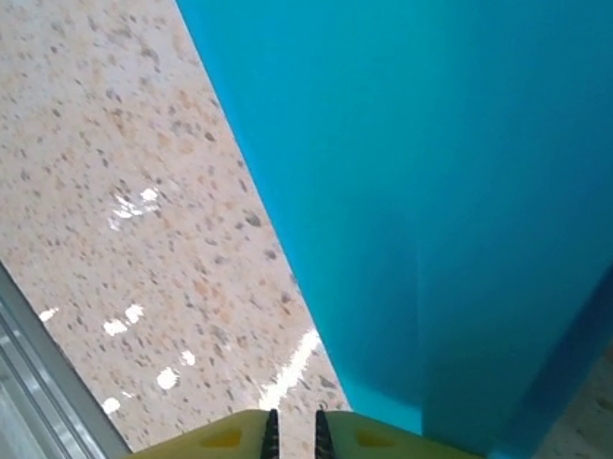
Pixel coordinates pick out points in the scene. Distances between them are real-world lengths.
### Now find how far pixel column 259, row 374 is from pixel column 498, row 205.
80 mm

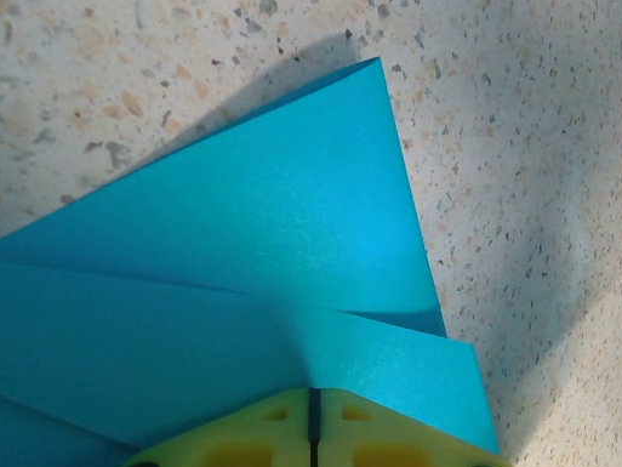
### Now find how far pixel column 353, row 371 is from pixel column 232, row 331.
33 mm

